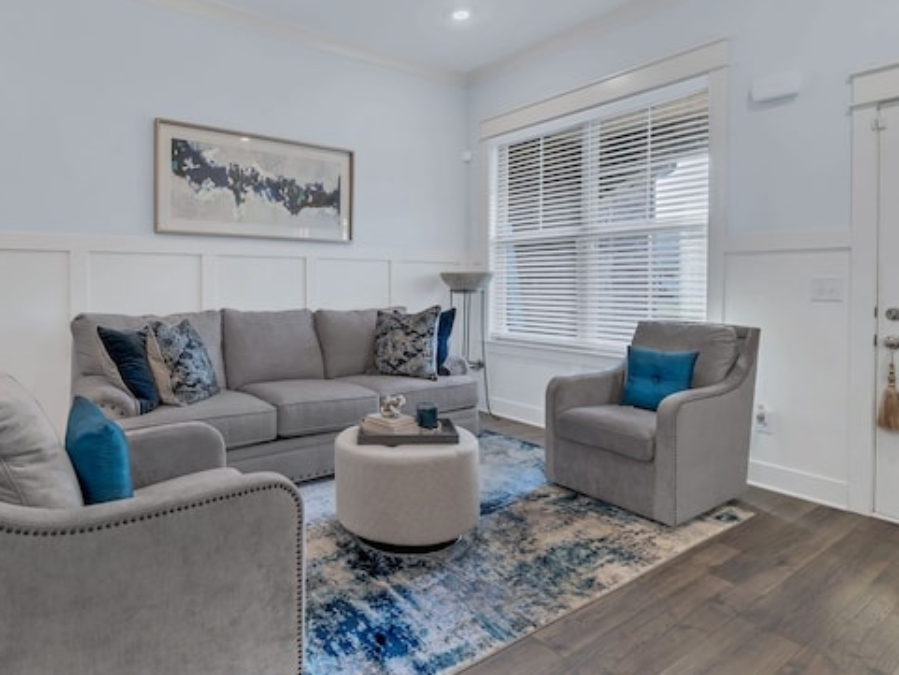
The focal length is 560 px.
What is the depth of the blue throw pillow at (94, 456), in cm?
143.5
